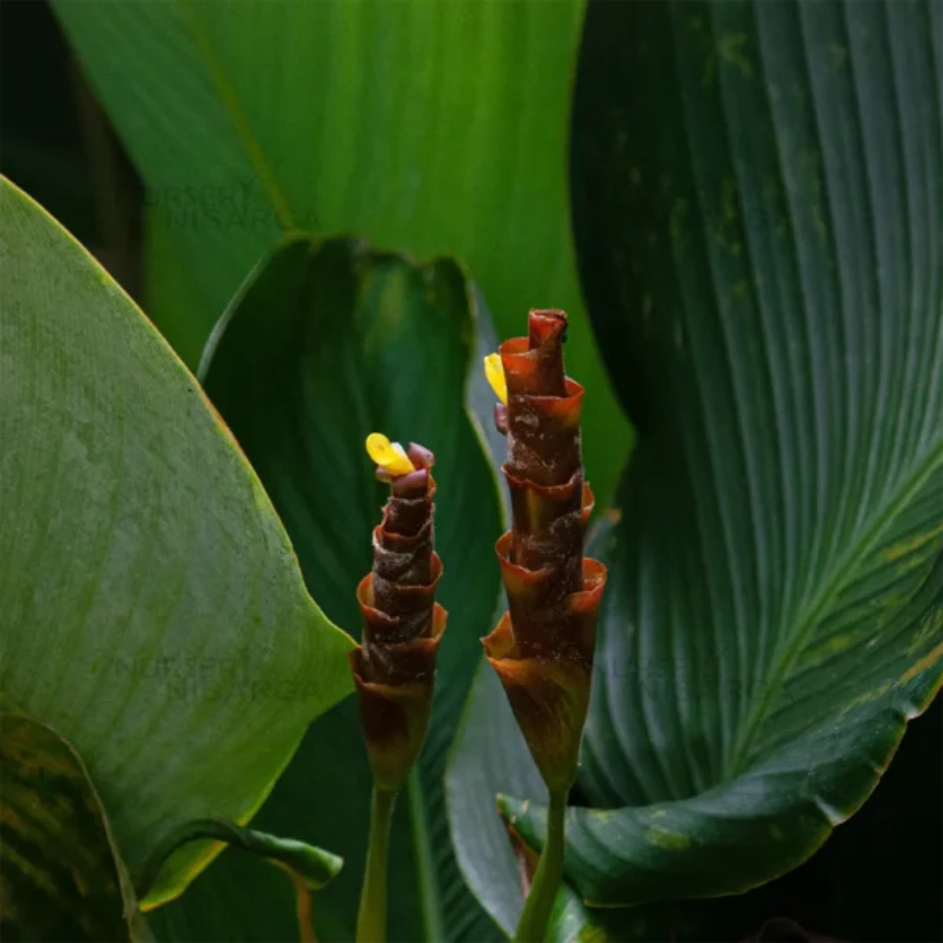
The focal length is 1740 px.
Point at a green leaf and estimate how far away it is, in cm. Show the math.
Pixel: (330, 499)
Opposite edges: (349, 937), (359, 244)
Apparent size = sqrt((359 - 349)**2 + (937 - 244)**2) = 693 px
Physical size ~ 21.0 cm
Depth = focal length * physical size / apparent size = 1740 * 21.0 / 693 = 52.7 cm
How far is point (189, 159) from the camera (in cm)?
61.4
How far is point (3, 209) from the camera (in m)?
0.344
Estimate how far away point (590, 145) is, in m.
0.482
